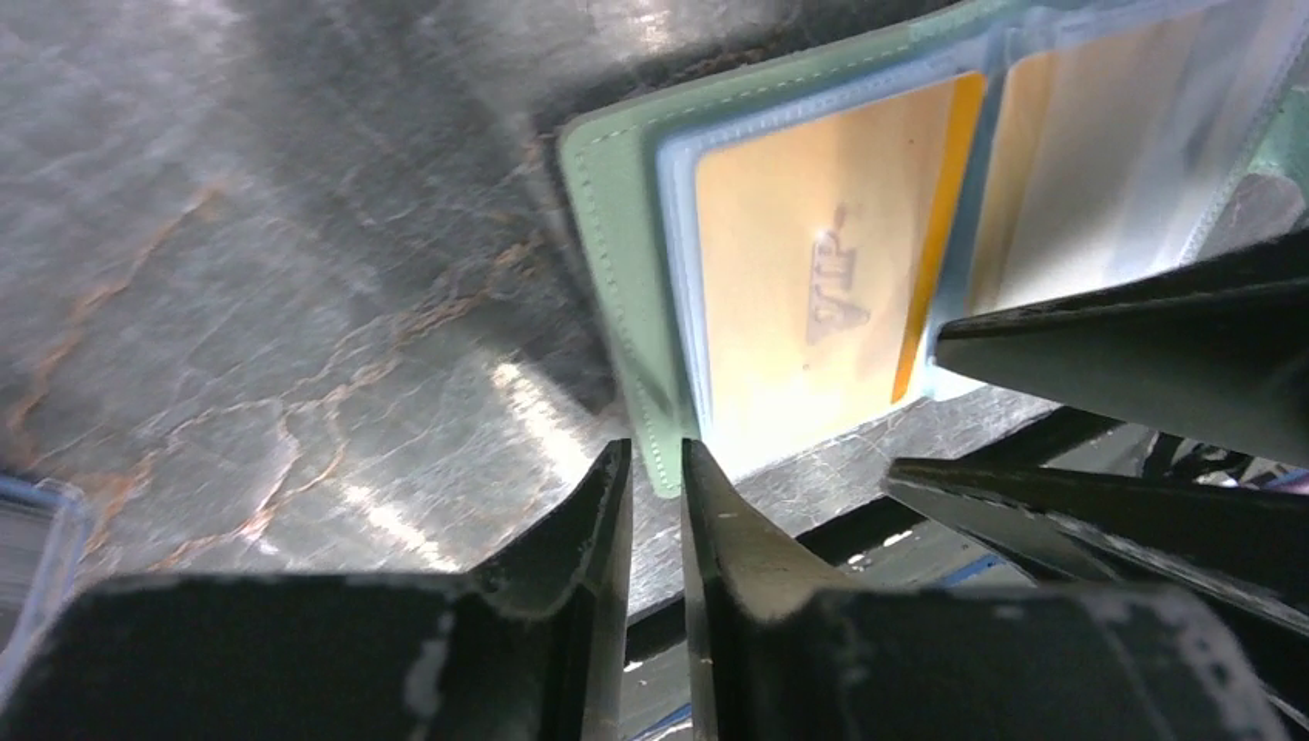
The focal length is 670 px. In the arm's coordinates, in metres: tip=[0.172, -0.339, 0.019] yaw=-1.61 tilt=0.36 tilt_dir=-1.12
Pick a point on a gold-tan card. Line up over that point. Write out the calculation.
Gold-tan card: at (825, 196)
Where the gripper would land: (647, 434)
Offset right in the picture ≈ 0.033 m
Offset up in the picture ≈ 0.056 m
Picture right, in the arm's axes = (cos(yaw), sin(yaw)) = (cos(-1.61), sin(-1.61)) = (-0.039, -0.999)
Picture up, in the arm's axes = (-sin(yaw), cos(yaw)) = (0.999, -0.039)
Move = offset right × picture right + offset up × picture up = 0.033 × (-0.039, -0.999) + 0.056 × (0.999, -0.039) = (0.055, -0.035) m
Target = tip + move = (0.172, -0.339) + (0.055, -0.035) = (0.227, -0.374) m
Distance to move = √(0.055² + (-0.035)²) = 0.065 m
Lined up to begin with (within 0.02 m)? 0.065 ≥ 0.02, so no
